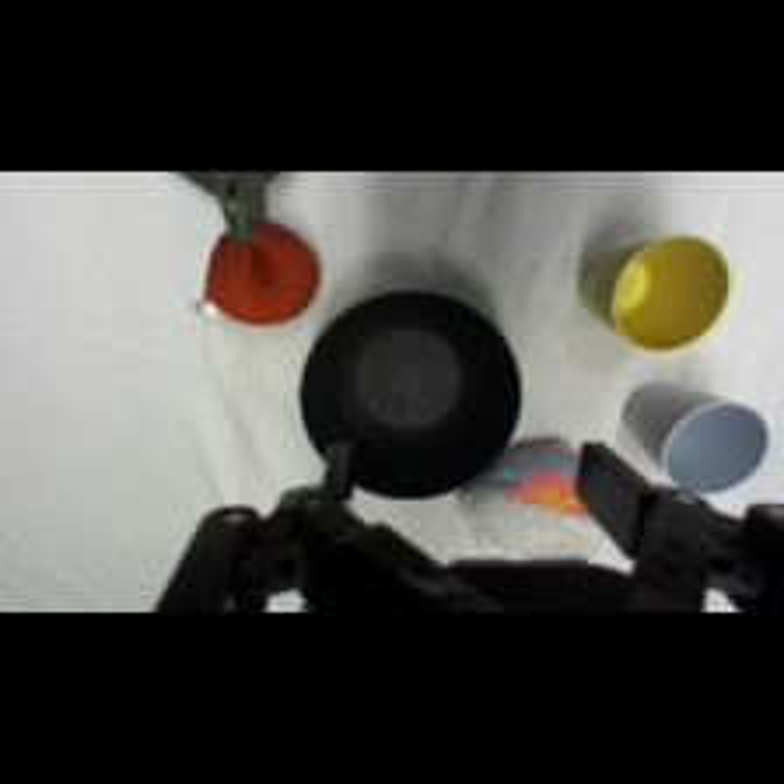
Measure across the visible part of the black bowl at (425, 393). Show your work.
Physical size ~ 16.9 cm
Edge pixels: (336, 321), (482, 467)
Size in the image = sqrt((482 - 336)**2 + (467 - 321)**2) = 206 px
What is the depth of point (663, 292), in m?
0.341
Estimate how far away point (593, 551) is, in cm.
39.4
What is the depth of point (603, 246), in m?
0.357
